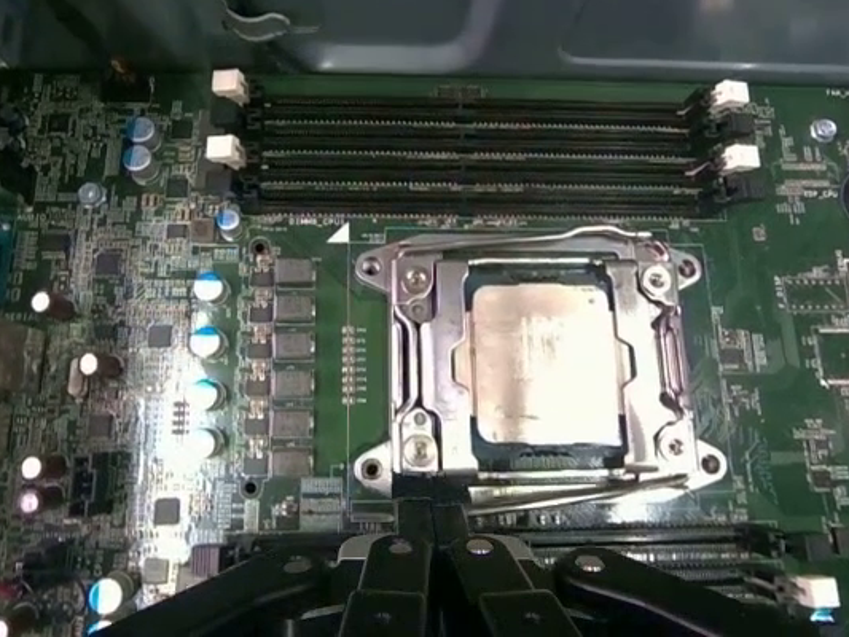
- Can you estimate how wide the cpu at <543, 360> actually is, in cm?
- 4.2 cm, roughly.
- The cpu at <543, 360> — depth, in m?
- 0.174 m, roughly.
